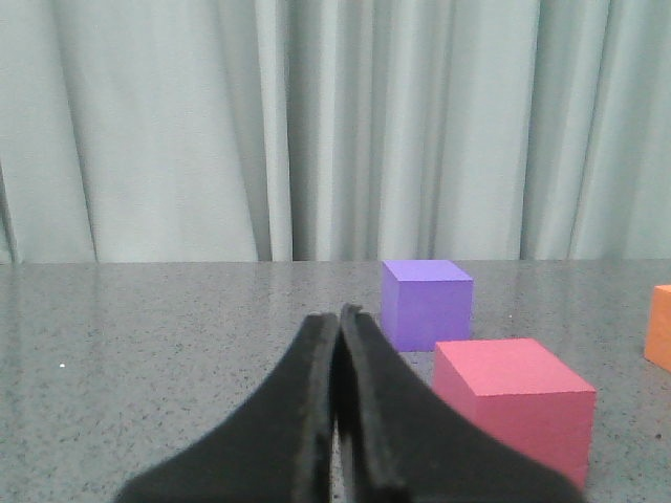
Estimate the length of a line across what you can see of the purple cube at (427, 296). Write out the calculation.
Physical size ≈ 7.8 cm
Endpoints: (427, 260), (427, 350)
Apparent size = 350 - 260 = 90 px
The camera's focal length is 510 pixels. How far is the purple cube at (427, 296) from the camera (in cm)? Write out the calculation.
Depth = focal length × physical size / apparent size = 510 × 7.8 / 90 = 44.2 cm
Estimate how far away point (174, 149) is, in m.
0.630
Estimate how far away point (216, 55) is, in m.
0.610
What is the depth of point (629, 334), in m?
0.459
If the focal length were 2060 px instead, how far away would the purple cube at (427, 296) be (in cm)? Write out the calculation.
Depth = focal length × physical size / apparent size = 2060 × 7.8 / 90 = 178.5 cm
